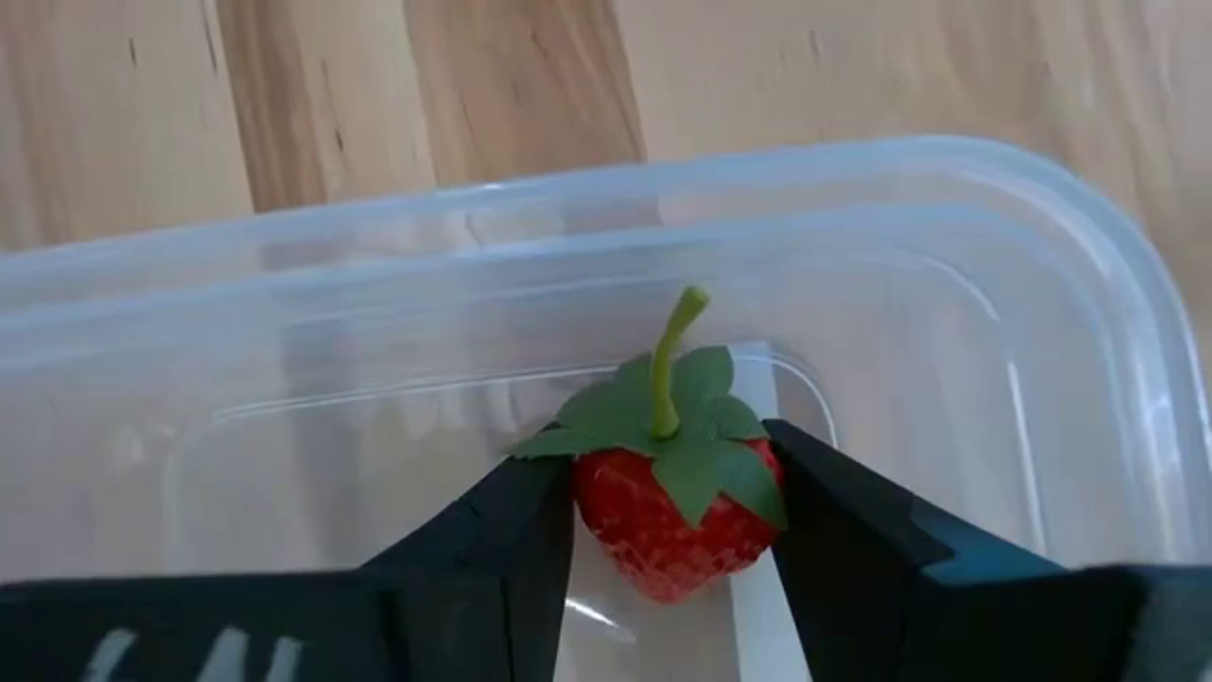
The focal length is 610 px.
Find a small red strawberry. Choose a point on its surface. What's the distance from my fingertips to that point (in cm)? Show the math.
Where the fingertips would meet: pixel (674, 450), depth ≈ 10.9 cm
Small red strawberry: pixel (675, 470), depth ≈ 8.3 cm
Forward = object depth - fingertip depth = 8.3 - 10.9 = -2.6 cm
Right of the fingertips ≈ -0.2 cm
Down from the fingertips ≈ -0.2 cm
Straight-line distance = √(forward² + right² + down²) = √((-2.6)² + (-0.2)² + (-0.2)²) = 2.6 cm
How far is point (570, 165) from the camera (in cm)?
11.5
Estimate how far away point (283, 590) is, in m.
0.035
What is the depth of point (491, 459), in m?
0.118
